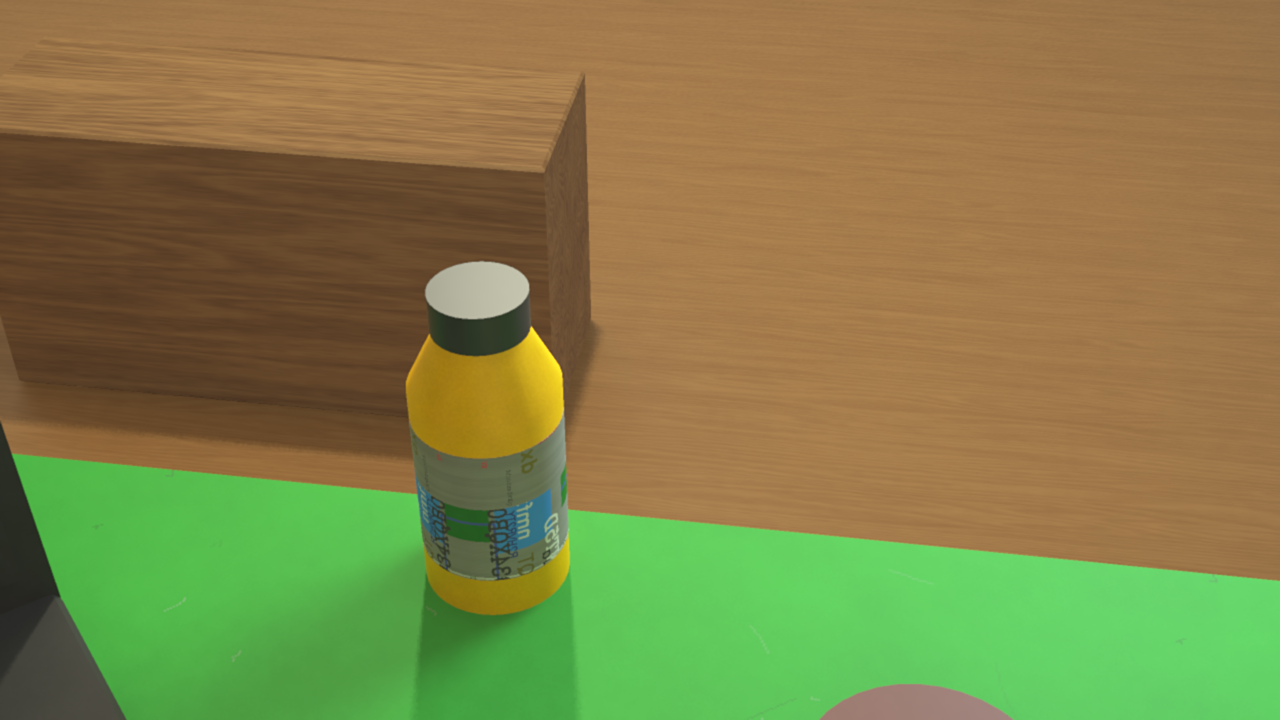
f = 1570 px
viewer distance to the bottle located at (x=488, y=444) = 0.5 m
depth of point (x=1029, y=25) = 3.0 m
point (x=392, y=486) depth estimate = 1.9 m
